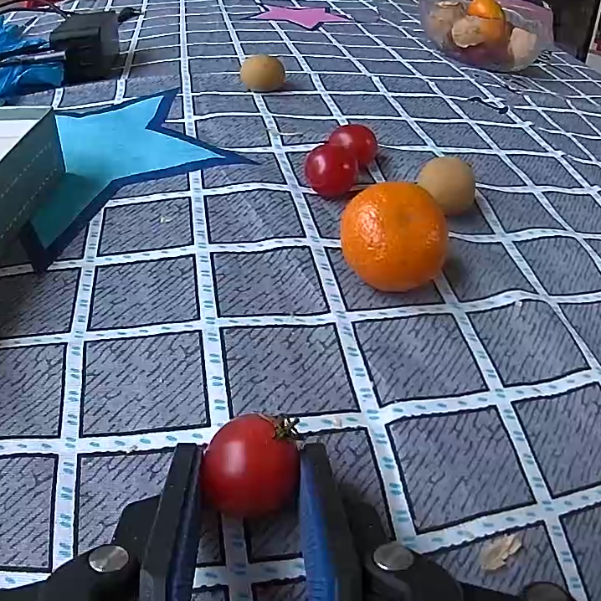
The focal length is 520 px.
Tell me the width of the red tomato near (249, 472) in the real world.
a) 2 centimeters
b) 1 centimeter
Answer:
a
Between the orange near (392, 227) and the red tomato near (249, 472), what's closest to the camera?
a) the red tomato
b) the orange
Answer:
a
